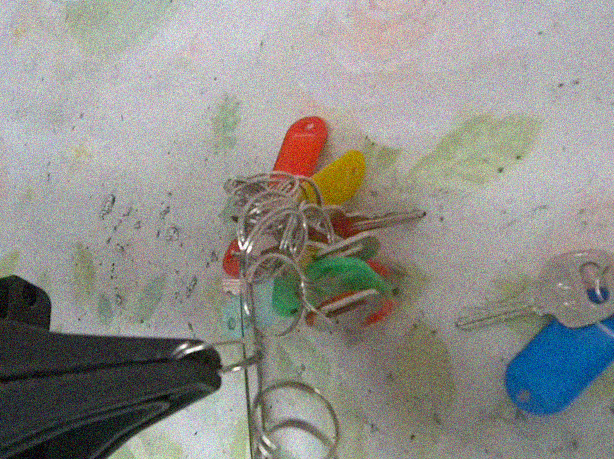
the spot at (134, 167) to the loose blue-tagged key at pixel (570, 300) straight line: 26.1 cm.
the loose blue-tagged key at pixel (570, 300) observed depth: 15.6 cm.
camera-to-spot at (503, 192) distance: 18.0 cm.
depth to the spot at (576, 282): 15.6 cm.
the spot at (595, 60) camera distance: 17.7 cm.
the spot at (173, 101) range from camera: 29.7 cm.
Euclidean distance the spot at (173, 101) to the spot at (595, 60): 23.0 cm.
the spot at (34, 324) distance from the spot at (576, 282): 19.3 cm.
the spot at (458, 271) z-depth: 18.0 cm.
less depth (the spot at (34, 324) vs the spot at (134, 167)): The spot at (34, 324).
